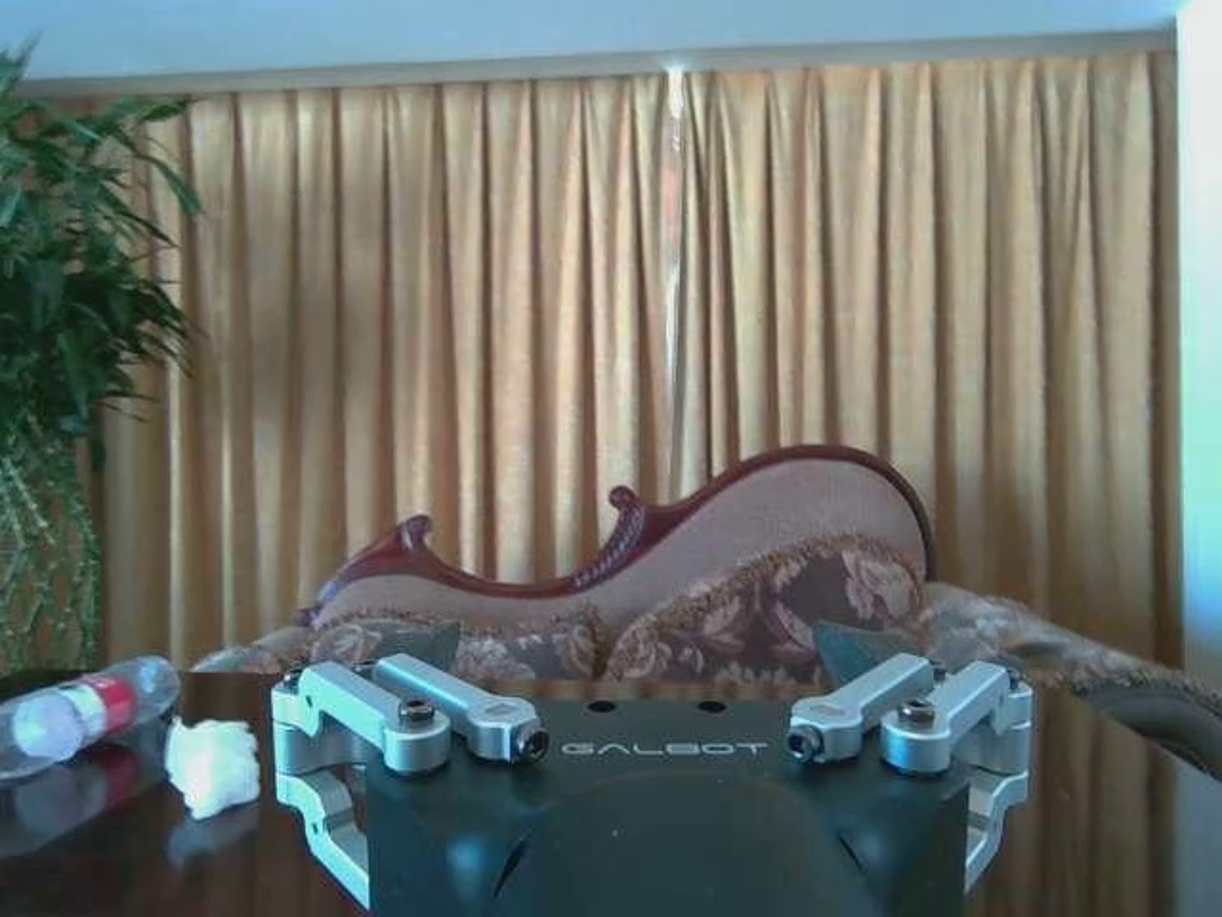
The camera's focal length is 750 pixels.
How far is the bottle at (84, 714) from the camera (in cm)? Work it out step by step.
Real size ≈ 5.4 cm
Edge pixels: (72, 680), (94, 741)
Apparent size = √((94 - 72)² + (741 - 680)²) = 65 px
Depth = focal length · real size / apparent size = 750 · 5.4 / 65 = 62.3 cm
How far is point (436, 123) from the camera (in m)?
2.594
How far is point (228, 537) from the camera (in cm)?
263.2
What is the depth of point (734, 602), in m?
1.713
